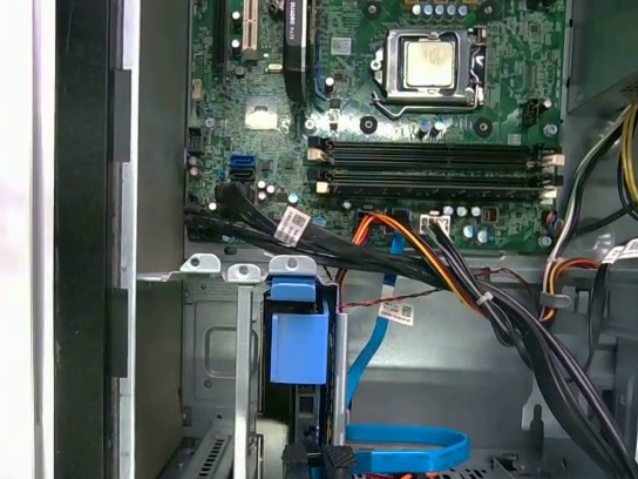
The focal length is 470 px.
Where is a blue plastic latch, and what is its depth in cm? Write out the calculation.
Pixel: (300, 337)
Opposite edges: (298, 382), (301, 314)
Apparent span = sqrt((301 - 298)^2 + (382 - 314)^2) = 68 px
True span ≈ 2.6 cm
Distance from the camera = focal length * true span / apparent span = 470 * 2.6 / 68 = 18.0 cm
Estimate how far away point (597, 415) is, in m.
0.213
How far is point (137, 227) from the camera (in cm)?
16.7
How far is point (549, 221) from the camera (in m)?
0.300
